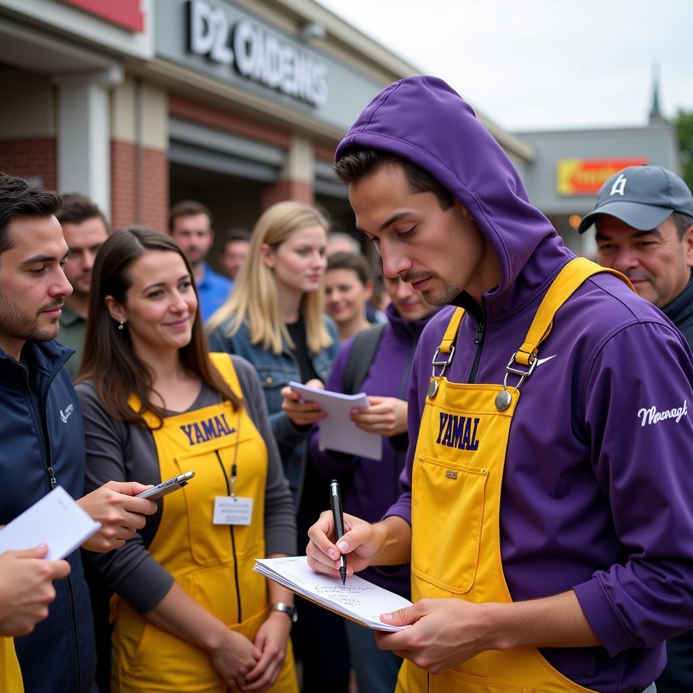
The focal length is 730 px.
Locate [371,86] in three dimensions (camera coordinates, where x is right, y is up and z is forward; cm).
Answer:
(50, 515, 1445)

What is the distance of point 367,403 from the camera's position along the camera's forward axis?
2.99 m

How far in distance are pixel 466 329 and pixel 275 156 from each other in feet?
36.0

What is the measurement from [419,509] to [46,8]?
21.1 ft

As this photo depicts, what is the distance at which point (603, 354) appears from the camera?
1.57m

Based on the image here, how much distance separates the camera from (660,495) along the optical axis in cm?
150

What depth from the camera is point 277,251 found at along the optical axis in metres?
4.21

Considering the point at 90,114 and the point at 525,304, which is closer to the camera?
the point at 525,304

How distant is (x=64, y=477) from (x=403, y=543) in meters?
1.06

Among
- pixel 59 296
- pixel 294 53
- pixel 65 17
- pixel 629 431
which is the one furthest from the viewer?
pixel 294 53

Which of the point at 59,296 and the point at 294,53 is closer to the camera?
the point at 59,296

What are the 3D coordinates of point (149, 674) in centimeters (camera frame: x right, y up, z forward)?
(-68, -114, 253)

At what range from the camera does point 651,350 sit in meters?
1.55

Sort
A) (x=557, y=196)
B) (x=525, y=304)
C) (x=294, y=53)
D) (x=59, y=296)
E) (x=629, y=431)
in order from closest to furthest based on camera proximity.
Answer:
(x=629, y=431) → (x=525, y=304) → (x=59, y=296) → (x=294, y=53) → (x=557, y=196)

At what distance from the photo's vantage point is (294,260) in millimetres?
4152

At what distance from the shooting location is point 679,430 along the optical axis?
1534 millimetres

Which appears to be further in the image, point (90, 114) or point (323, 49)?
point (323, 49)

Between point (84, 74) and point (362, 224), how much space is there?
711 centimetres

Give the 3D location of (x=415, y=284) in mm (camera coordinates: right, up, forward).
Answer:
(175, 157, 1848)

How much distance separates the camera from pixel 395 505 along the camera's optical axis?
2.22m

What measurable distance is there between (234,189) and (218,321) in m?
12.3

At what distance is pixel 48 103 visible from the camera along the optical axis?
805cm

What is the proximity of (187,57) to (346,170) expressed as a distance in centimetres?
793
